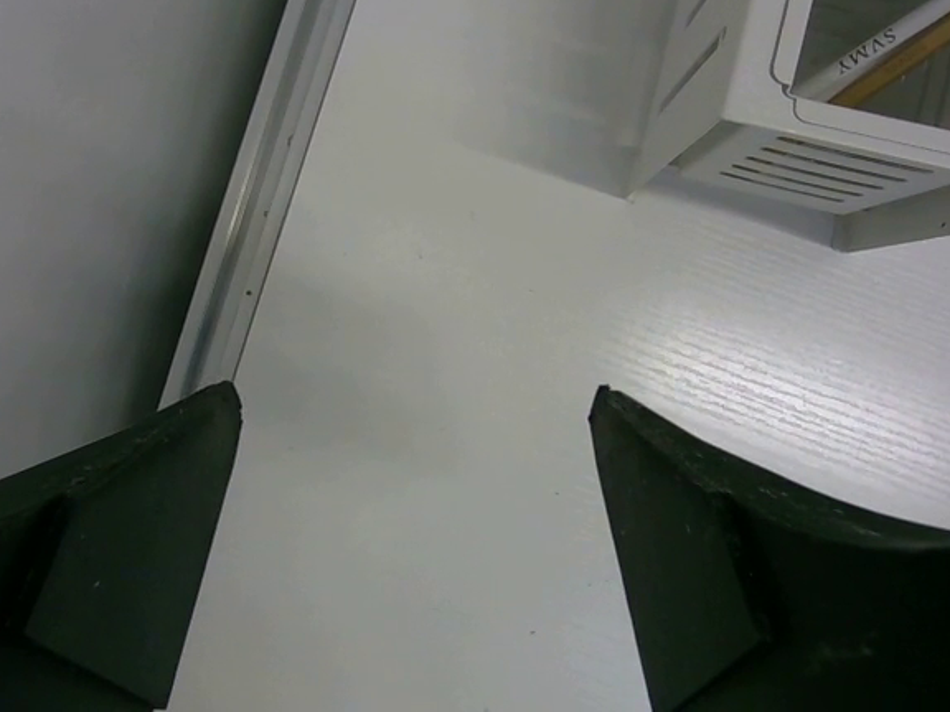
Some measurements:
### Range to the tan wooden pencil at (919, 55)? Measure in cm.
about 21.0cm

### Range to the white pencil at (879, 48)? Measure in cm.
about 21.4cm

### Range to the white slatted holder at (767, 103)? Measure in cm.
about 17.9cm

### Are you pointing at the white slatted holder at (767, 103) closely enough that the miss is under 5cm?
no

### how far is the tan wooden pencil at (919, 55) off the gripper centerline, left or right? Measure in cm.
right by 16.4cm

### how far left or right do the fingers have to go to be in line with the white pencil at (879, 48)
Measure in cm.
right by 15.4cm

